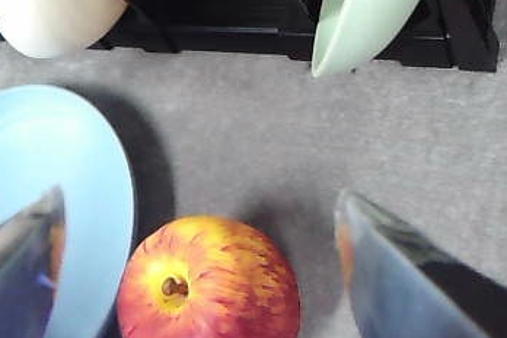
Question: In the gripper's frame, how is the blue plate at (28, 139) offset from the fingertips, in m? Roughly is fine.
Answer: left 0.11m; down 0.12m; forward 0.27m

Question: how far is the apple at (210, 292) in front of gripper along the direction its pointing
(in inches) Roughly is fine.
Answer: roughly 4in

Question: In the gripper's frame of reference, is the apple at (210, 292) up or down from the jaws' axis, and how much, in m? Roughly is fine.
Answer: down 0.09m

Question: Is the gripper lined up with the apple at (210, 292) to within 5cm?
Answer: no

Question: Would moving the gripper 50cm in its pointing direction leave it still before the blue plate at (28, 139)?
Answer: no

